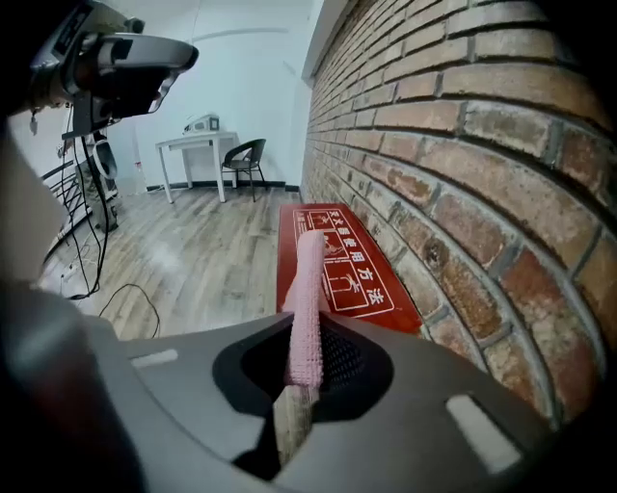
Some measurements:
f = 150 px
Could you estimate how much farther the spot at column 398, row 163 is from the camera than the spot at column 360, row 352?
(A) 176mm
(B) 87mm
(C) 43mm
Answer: A
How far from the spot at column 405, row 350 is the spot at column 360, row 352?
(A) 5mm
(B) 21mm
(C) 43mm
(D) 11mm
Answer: B
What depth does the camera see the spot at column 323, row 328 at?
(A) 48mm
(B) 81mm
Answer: B
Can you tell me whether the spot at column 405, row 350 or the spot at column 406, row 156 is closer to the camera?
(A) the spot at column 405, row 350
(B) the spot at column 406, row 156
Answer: A
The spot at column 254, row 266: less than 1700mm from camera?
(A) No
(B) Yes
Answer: B
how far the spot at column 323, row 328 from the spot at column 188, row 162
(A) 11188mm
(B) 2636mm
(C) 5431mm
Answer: B
